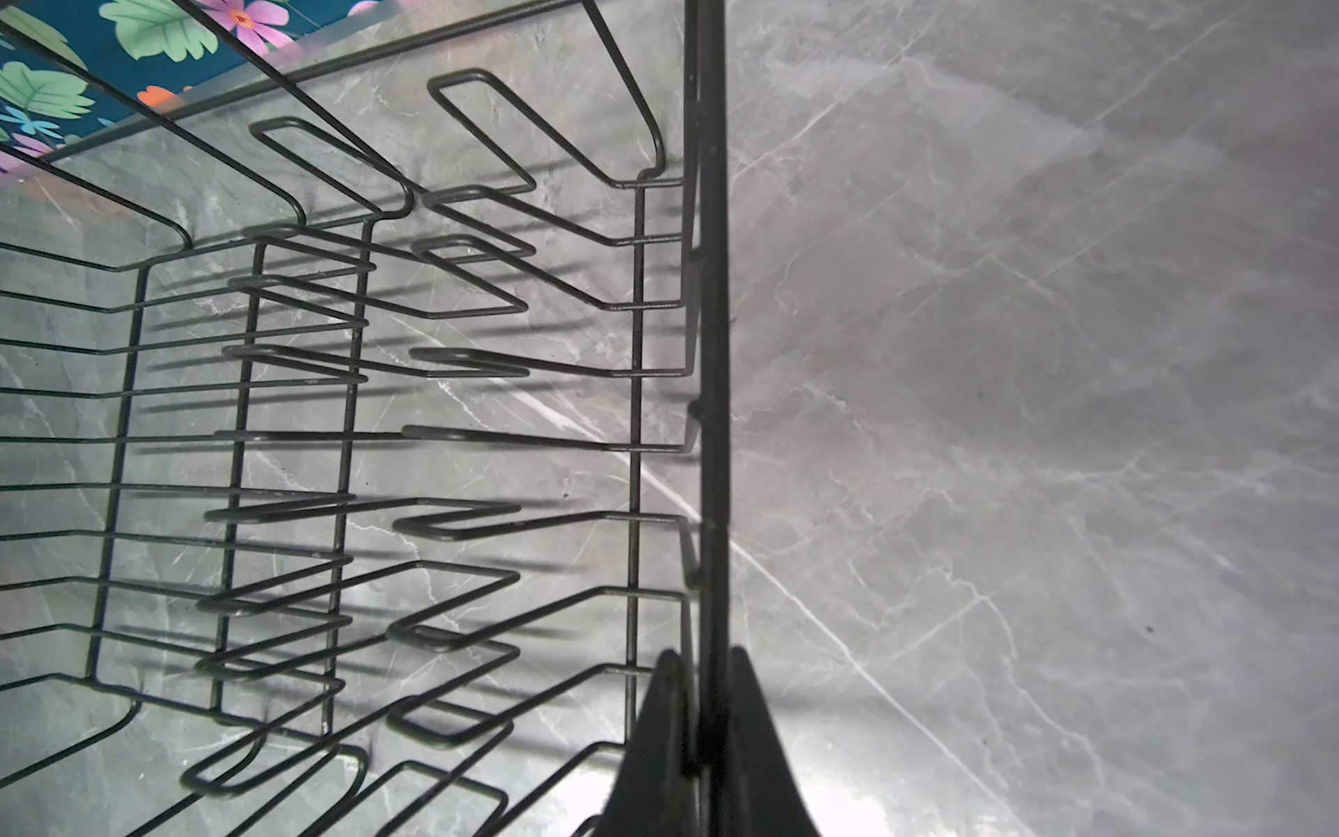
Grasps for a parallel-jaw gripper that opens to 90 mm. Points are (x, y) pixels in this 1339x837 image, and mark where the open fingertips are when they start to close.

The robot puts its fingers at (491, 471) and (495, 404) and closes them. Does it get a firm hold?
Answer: Yes

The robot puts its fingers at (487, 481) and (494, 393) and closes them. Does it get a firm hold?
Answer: Yes

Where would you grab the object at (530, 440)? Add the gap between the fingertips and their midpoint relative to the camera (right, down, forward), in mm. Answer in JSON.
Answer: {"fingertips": [[489, 467], [493, 403]], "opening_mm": 28, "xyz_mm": [-100, 14, 223]}

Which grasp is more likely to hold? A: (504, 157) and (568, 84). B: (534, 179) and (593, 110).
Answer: B

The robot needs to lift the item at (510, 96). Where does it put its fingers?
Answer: [[533, 156], [567, 110]]

